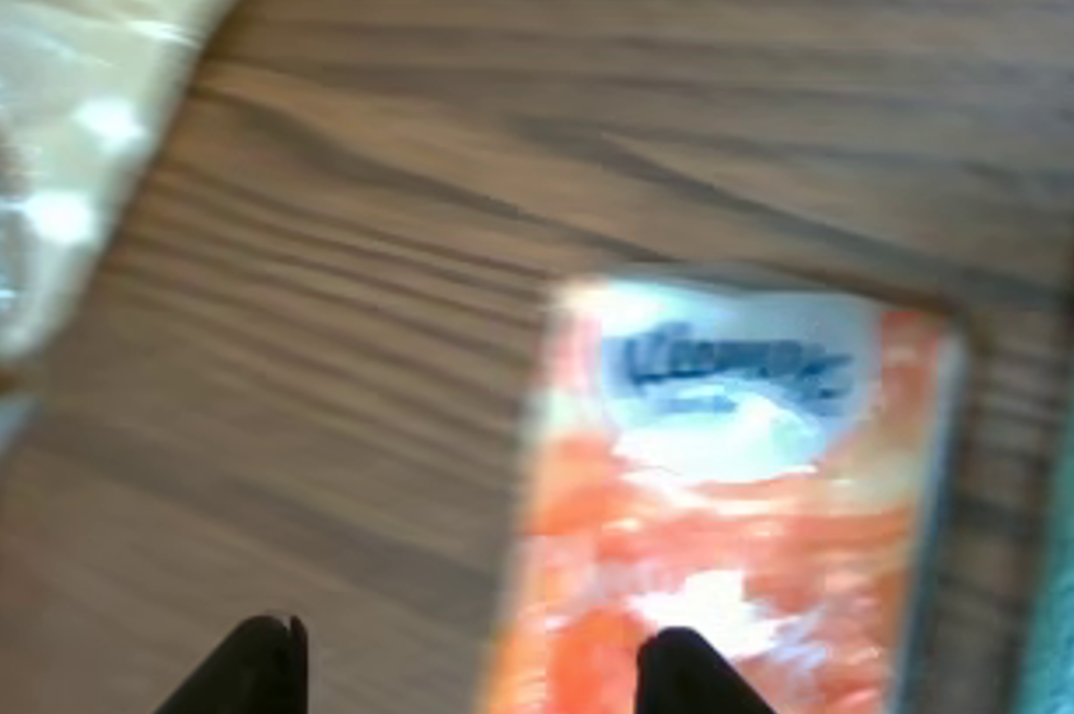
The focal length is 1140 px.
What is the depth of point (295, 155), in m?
0.20
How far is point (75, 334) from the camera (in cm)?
22.3
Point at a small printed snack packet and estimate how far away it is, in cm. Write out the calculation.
Pixel: (743, 414)
Edges: (522, 525), (918, 595)
Size in pixels = sqrt((918 - 522)**2 + (595 - 525)**2) = 402 px
Actual size ~ 5.0 cm
Depth = focal length * actual size / size in pixels = 1140 * 5.0 / 402 = 14.2 cm
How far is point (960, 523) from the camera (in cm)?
15.4
